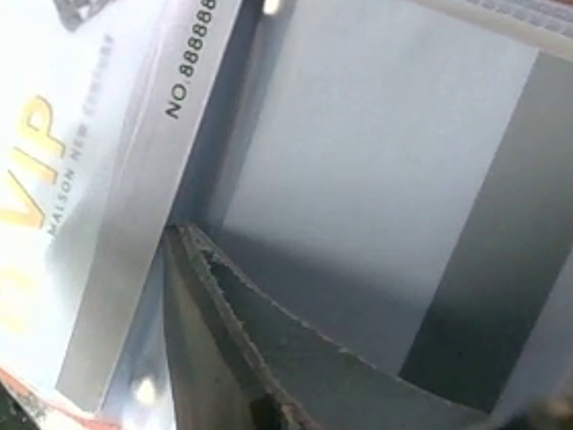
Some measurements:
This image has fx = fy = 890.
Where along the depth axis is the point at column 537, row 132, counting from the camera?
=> Close to 123 mm.
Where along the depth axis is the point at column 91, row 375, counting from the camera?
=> Close to 162 mm.
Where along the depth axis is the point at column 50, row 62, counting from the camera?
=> Close to 154 mm.
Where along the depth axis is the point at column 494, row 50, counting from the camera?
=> Close to 124 mm.
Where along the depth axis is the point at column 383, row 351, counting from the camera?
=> Close to 136 mm.
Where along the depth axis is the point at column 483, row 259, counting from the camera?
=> Close to 128 mm.
